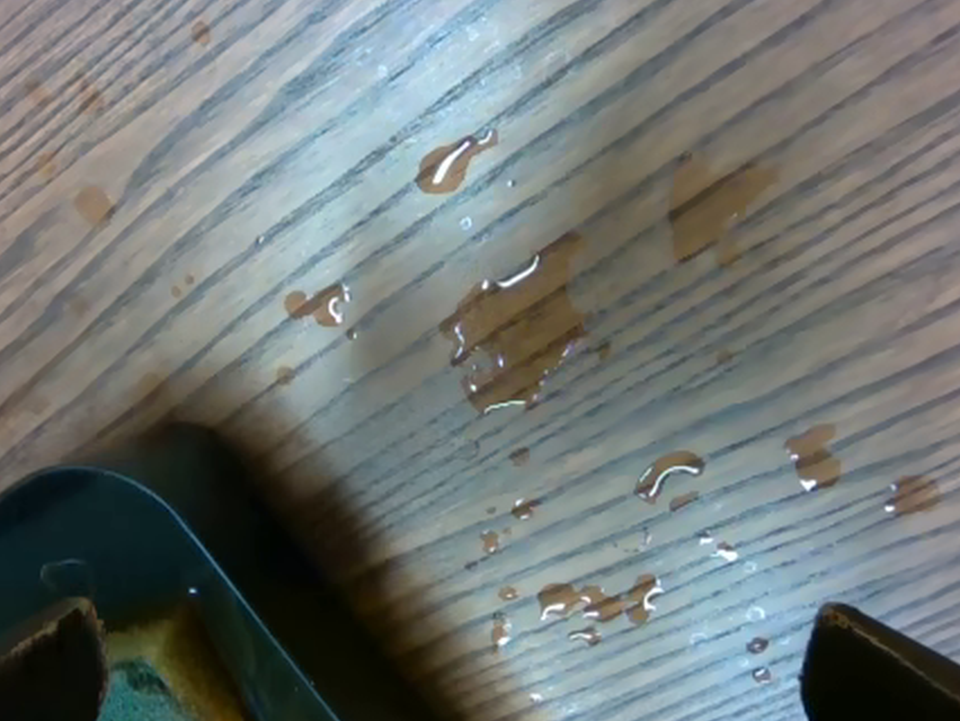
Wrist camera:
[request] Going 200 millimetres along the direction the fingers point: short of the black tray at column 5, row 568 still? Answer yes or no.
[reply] No.
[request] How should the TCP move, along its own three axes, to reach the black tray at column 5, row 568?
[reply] The gripper should go 5.2 inches left, 2.7 inches down and 3.8 inches forward.
